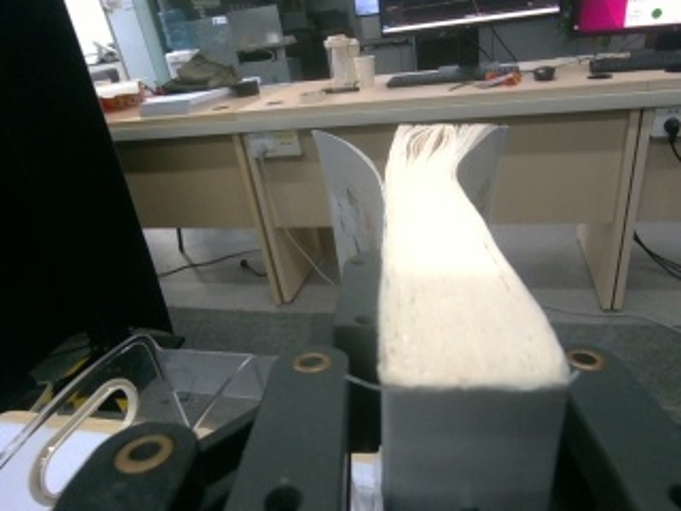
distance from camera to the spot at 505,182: 1.34m
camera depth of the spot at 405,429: 0.06m
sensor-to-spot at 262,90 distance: 1.77m
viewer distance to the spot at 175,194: 1.67m
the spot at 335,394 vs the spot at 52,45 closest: the spot at 335,394
